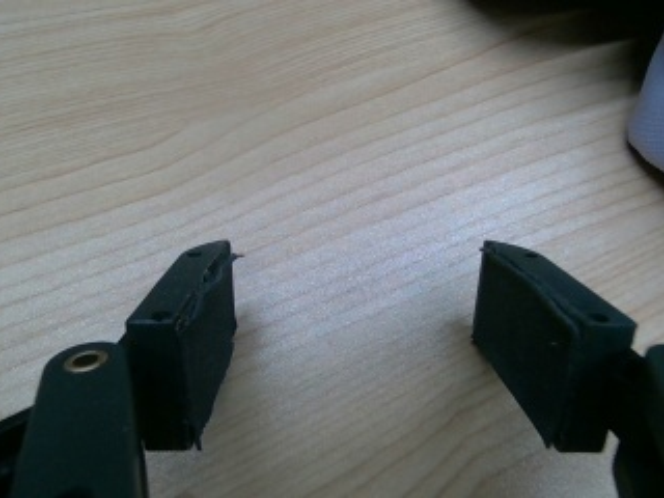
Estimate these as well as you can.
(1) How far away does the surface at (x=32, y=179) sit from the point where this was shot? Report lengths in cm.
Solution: Around 12.6 centimetres
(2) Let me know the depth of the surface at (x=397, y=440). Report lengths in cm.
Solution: Around 9.6 centimetres
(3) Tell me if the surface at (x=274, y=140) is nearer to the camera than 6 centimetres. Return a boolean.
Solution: False
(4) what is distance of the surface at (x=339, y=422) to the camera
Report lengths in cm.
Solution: Around 9.7 centimetres
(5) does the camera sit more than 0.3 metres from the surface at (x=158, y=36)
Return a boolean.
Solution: False
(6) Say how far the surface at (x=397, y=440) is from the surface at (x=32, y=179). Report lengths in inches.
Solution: Around 4.8 inches
